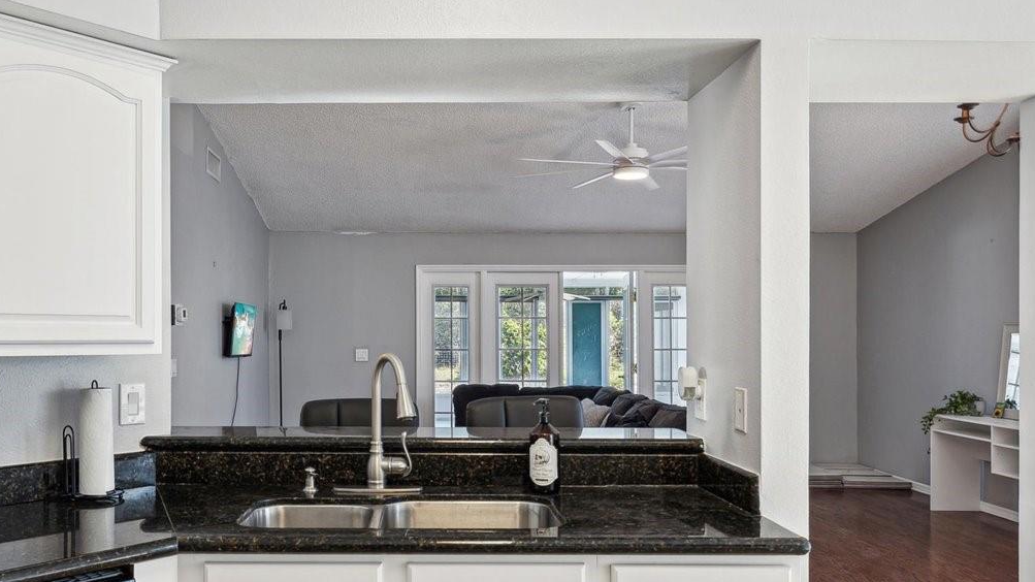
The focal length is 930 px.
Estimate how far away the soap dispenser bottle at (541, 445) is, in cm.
260.2
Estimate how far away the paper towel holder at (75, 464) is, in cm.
251.4
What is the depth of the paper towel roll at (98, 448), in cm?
242.4
